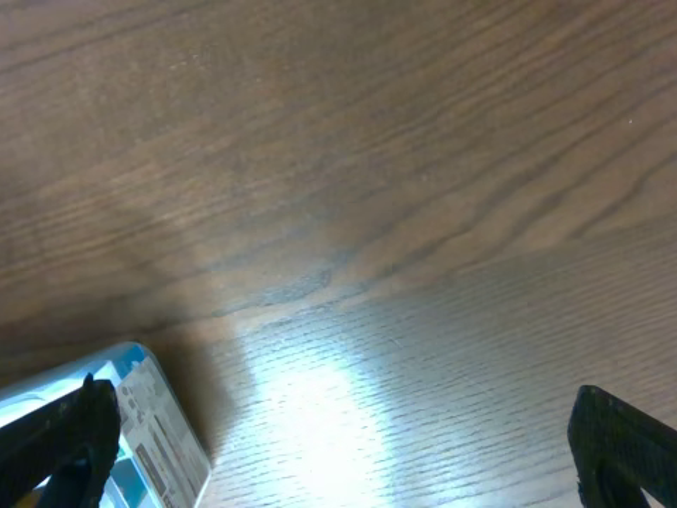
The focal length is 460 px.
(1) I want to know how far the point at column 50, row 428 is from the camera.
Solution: 74 mm
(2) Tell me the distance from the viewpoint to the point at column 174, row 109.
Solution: 265 mm
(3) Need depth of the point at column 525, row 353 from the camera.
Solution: 279 mm
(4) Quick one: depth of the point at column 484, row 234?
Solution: 266 mm
